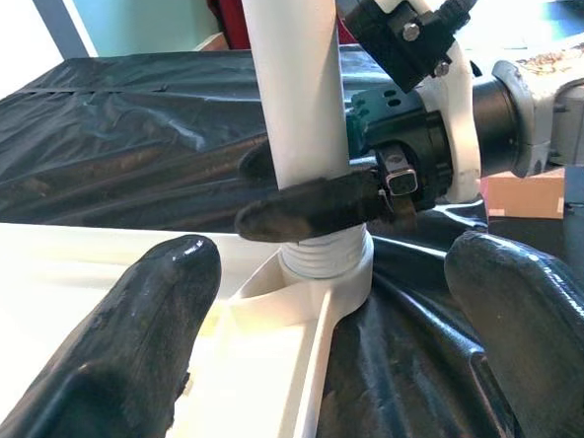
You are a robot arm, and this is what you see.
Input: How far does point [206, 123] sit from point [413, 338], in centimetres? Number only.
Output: 37.0
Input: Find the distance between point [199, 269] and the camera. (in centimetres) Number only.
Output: 8.7
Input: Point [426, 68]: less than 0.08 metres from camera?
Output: no
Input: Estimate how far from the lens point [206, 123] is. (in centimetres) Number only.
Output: 48.7
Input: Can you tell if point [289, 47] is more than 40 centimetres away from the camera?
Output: no
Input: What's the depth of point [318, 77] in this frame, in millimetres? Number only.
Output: 156
